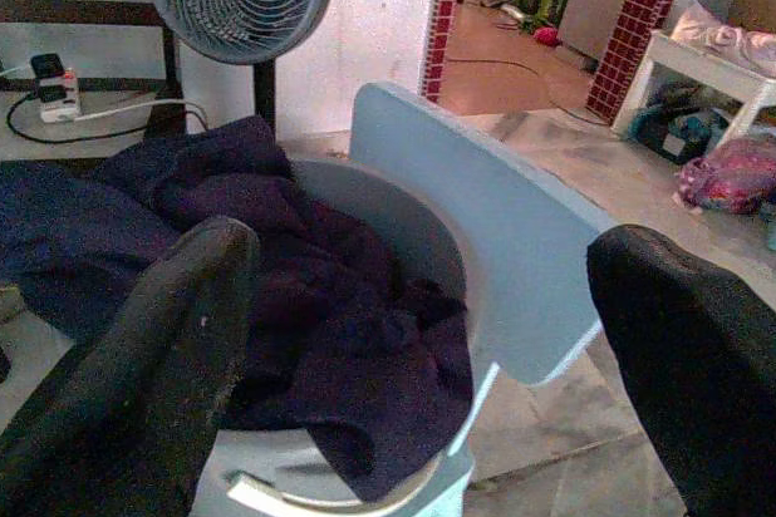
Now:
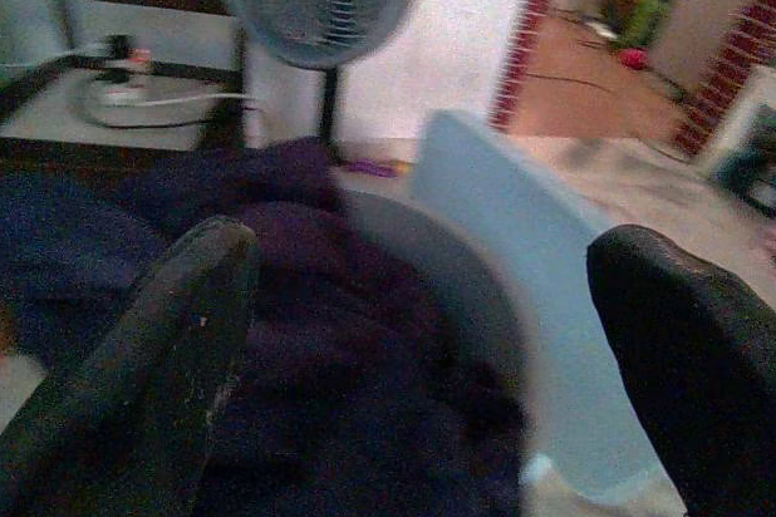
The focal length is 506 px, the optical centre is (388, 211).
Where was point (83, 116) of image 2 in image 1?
[22, 134]
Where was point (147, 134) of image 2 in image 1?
[89, 146]
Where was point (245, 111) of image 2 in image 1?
[183, 114]
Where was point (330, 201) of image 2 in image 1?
[280, 168]
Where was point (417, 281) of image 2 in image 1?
[366, 230]
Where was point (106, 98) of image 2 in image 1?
[42, 116]
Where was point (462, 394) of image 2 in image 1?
[414, 300]
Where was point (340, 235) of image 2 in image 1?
[294, 196]
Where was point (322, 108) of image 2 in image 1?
[258, 103]
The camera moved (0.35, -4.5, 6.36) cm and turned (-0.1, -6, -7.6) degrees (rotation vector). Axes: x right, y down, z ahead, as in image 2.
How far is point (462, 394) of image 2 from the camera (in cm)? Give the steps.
In image 1: (414, 300)
Lens distortion: small
With the camera's turn undone = (414, 300) rotated by (0.1, 6, 7.6) degrees = (455, 306)
Shift in y = 306 - 394 = -88 px
Pixels from centre = 306 - 211 = 95 px
Depth = (focal length · move down - pixels from centre · move ahead) / shift = (506 · (-4.5) - 95 · 6.36) / (-88) = (-2277 - 604.2) / (-88) = -2881.2 / (-88) = 32.7 cm
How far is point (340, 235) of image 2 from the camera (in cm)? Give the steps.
In image 1: (294, 196)
Lens distortion: small
With the camera's turn undone = (294, 196) rotated by (0.1, 6, 7.6) degrees = (351, 187)
Shift in y = 187 - 235 = -48 px
Pixels from centre = 187 - 211 = -24 px
Depth = (focal length · move down - pixels from centre · move ahead) / shift = (506 · (-4.5) - (-24) · 6.36) / (-48) = (-2277 - (-152.64)) / (-48) = -2124.36 / (-48) = 44.3 cm
